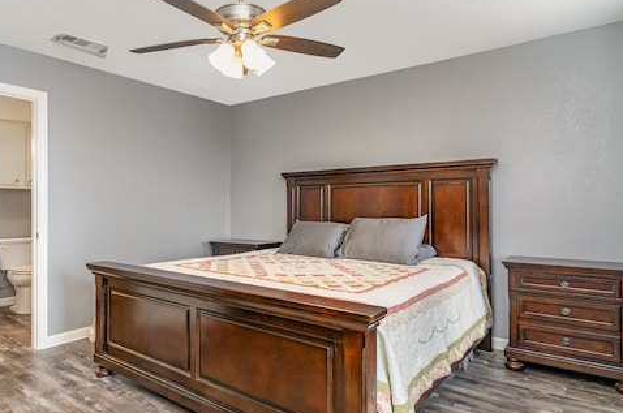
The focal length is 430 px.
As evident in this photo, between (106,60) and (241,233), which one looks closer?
(106,60)

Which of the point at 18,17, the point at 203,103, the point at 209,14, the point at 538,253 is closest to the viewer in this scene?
the point at 209,14

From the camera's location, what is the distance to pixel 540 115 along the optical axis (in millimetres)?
3573

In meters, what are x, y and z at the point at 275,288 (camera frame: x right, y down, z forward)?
(-0.19, 0.43, 2.28)

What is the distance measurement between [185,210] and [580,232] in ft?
12.5

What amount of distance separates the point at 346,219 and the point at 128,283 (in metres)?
2.29

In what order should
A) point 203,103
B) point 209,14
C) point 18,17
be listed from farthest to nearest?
point 203,103 → point 18,17 → point 209,14

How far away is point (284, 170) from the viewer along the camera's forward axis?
5.06 m

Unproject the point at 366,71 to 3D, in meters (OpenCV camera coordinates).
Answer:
(0.53, -1.33, 4.23)

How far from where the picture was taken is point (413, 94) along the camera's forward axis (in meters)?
4.15

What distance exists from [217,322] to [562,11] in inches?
120

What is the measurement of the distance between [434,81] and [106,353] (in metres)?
3.55

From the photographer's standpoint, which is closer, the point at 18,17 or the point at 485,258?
the point at 18,17

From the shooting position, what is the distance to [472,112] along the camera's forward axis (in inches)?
153

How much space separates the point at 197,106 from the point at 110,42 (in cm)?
178

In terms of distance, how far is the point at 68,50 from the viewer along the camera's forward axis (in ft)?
11.4

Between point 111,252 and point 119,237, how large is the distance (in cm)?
16

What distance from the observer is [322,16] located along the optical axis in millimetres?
2949

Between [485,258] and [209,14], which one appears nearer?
[209,14]

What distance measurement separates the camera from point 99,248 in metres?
4.03

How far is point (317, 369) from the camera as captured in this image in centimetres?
195

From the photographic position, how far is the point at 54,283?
11.9 ft

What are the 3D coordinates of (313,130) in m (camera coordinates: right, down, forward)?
(0.01, -0.85, 4.85)
